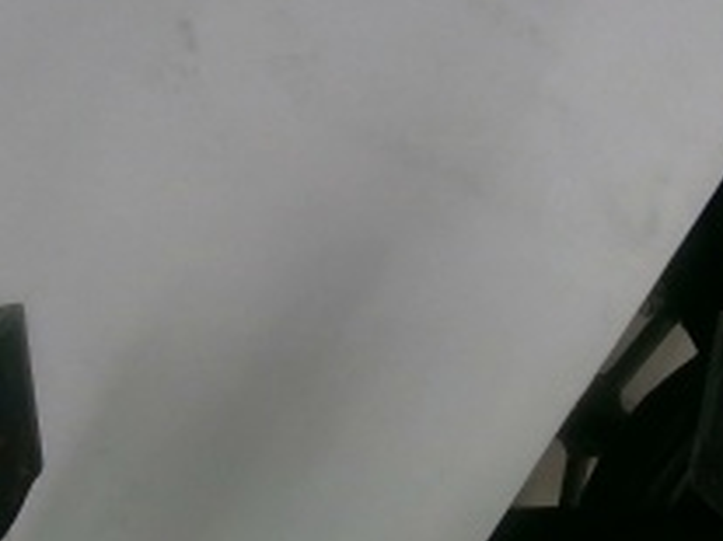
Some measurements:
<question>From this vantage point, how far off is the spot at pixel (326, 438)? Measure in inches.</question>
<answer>7.4</answer>
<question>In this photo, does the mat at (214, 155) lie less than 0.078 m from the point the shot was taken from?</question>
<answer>no</answer>
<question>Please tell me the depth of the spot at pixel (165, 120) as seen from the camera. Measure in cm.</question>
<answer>17.0</answer>
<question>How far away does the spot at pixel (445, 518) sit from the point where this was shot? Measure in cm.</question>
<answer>20.0</answer>
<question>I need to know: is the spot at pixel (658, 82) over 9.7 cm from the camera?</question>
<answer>yes</answer>
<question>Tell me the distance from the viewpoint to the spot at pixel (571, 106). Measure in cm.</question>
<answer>19.5</answer>
